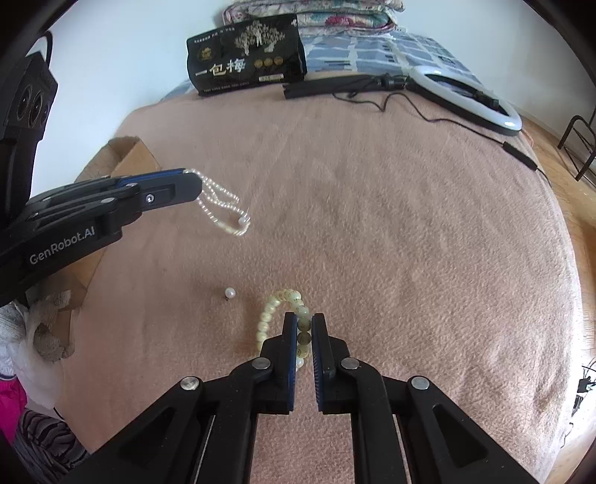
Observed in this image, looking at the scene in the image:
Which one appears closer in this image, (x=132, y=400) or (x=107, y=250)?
(x=132, y=400)

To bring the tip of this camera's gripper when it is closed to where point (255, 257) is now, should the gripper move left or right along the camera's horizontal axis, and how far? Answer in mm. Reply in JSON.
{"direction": "left", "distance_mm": 38}

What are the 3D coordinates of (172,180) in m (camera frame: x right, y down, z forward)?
(-0.074, -0.046, 0.113)

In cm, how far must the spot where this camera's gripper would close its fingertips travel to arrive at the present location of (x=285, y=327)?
2.7

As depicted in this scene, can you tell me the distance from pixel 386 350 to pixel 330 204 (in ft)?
0.433

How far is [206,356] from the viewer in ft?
0.528

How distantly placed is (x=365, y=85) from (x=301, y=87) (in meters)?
0.105

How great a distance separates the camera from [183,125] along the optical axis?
33.1 centimetres

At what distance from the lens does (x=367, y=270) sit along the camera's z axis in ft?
0.562

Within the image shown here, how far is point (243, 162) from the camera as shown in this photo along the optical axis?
24.8 cm

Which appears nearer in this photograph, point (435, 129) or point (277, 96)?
point (435, 129)

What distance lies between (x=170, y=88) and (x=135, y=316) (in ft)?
2.644

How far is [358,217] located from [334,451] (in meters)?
0.190

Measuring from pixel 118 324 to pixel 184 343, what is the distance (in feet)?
0.333

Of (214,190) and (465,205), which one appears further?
(214,190)

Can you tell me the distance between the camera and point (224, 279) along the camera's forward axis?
187 millimetres

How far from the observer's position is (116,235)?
0.075 m

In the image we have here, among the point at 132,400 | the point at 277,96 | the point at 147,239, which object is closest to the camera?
the point at 132,400

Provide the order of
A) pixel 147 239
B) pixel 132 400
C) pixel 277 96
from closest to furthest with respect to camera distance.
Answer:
1. pixel 132 400
2. pixel 147 239
3. pixel 277 96

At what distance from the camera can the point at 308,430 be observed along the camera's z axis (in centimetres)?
12.9

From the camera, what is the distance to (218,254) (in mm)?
198

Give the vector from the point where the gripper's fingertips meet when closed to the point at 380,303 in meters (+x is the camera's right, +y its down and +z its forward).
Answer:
(0.059, -0.004, 0.030)

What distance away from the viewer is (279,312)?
0.556 feet

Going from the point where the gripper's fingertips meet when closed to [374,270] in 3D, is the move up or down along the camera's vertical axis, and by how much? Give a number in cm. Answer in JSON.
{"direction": "up", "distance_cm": 2.7}

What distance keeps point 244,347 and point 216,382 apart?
9.4 cm

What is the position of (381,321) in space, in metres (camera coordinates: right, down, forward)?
(0.059, 0.046, 0.154)

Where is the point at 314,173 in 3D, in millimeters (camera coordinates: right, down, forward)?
(16, -87, 223)
